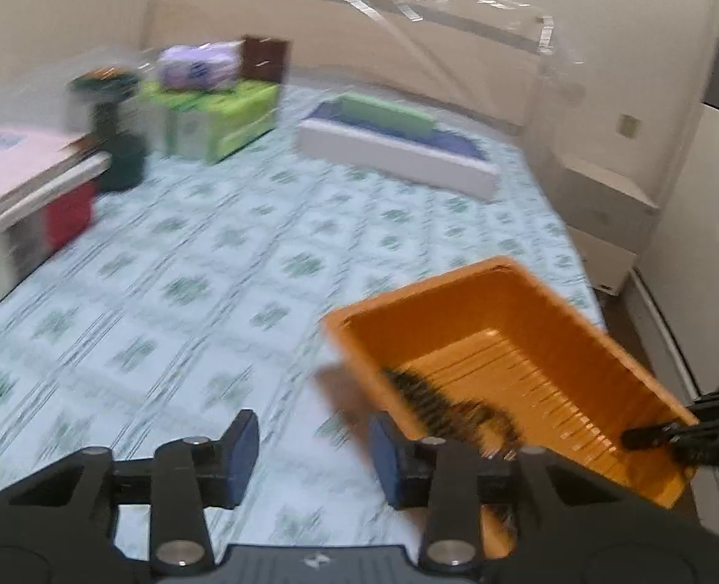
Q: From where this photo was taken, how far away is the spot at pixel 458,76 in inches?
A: The spot at pixel 458,76 sits about 60.5 in away.
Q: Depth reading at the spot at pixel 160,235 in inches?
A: About 19.2 in.
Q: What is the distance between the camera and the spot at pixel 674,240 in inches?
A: 59.3 in or so.
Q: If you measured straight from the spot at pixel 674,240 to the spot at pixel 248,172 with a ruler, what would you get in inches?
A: Roughly 64.8 in in a straight line.
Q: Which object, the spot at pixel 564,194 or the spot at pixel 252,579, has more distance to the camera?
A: The spot at pixel 564,194 is more distant.
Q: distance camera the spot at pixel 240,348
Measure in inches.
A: 14.8 in, roughly.
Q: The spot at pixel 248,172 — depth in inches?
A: It's about 26.0 in away.
